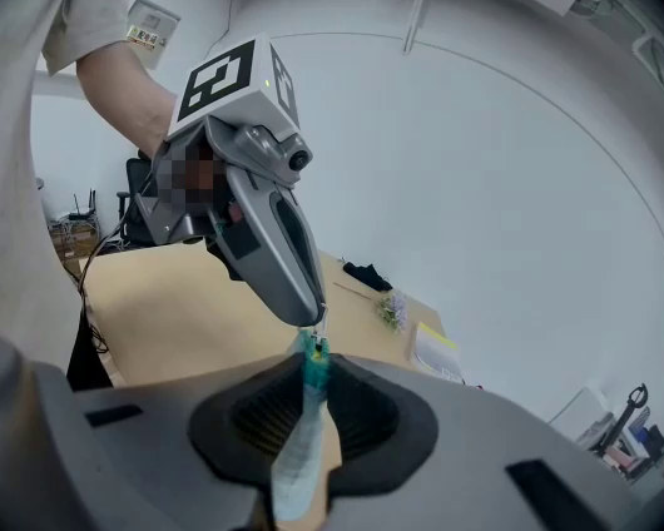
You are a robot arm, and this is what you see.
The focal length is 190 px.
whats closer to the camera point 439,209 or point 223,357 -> point 223,357
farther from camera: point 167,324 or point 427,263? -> point 427,263
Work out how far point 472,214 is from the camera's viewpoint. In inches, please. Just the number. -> 31.5
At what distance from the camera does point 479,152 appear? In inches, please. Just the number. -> 28.2
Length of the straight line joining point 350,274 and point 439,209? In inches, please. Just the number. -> 21.6
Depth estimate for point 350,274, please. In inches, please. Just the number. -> 36.6
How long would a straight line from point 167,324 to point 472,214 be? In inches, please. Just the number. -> 46.9
